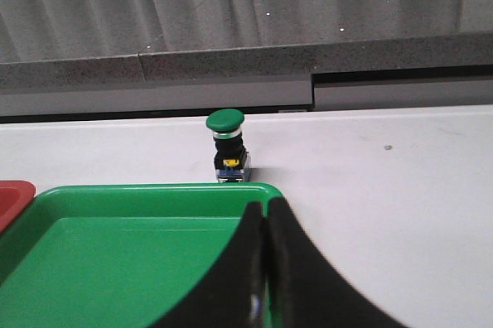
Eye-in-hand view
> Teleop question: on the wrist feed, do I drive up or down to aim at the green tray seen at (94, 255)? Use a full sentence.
Judging by the wrist camera, the tool tip reaches alignment with the green tray by moving down.
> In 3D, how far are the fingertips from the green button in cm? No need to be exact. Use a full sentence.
Right now, the green button is 29 cm from the gripper tips.
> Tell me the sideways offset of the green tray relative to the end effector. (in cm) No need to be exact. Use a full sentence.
To be in line with the green tray, the fingertips should slide 15 cm left.
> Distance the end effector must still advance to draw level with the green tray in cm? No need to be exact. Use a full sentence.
For the fingertips to be even with the green tray, the arm must advance 20 cm.
